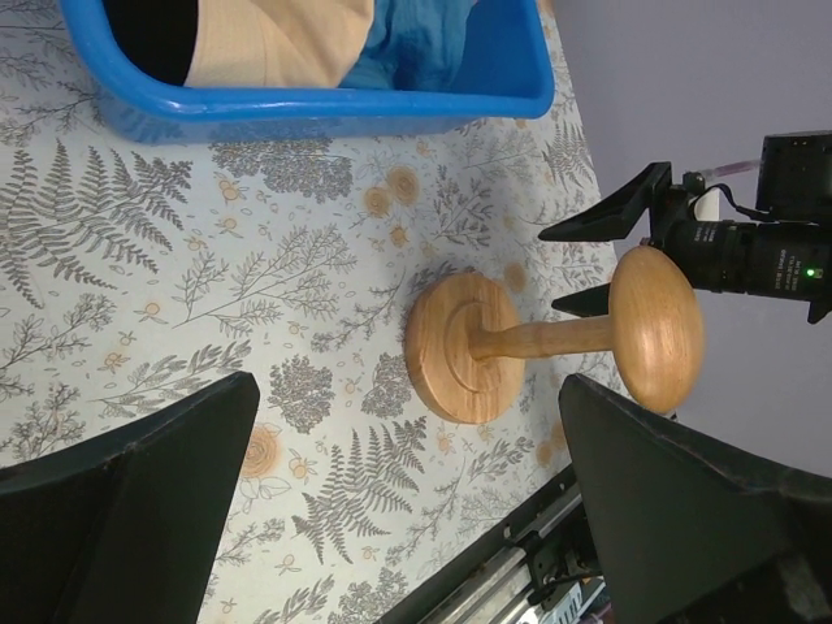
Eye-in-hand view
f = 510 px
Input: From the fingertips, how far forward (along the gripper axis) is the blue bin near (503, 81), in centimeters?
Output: 41.3
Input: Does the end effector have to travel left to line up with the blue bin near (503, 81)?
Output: No.
